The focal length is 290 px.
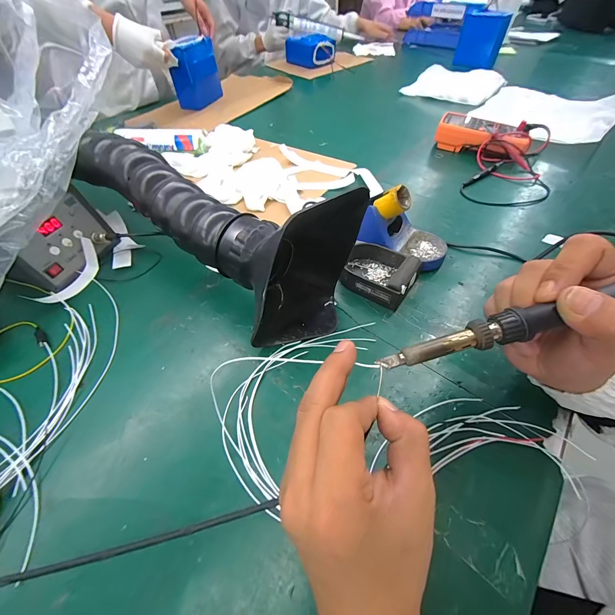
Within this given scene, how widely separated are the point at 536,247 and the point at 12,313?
0.744 m

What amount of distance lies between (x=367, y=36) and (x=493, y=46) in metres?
0.495

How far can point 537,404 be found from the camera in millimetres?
288

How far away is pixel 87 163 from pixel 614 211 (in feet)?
2.702

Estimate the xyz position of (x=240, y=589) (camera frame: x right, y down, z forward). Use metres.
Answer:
(-0.049, 0.207, 0.212)

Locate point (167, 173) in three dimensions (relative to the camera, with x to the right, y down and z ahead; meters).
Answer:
(-0.179, -0.171, 0.369)

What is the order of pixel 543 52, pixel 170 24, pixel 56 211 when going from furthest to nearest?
pixel 170 24, pixel 543 52, pixel 56 211

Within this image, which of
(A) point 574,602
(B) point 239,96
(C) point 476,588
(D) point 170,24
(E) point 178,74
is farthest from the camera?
(D) point 170,24

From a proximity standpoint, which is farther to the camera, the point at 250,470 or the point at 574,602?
the point at 574,602

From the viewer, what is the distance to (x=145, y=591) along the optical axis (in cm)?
21.2

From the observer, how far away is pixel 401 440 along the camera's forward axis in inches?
6.33

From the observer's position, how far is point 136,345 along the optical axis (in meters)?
0.344

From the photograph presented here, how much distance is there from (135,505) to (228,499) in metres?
0.079

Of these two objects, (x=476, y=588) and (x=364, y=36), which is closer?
(x=476, y=588)

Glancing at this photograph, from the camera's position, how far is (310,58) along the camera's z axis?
1066 mm

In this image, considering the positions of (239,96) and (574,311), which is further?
(239,96)

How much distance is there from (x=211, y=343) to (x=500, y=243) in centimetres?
44.5

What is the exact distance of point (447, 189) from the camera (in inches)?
21.57

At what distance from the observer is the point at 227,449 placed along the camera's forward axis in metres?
0.271

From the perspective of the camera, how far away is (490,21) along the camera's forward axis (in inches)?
39.60

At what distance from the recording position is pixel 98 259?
43.3 centimetres

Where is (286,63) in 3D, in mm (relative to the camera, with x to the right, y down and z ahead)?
(-79, -919, 1090)

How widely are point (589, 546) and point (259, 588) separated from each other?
0.366 meters
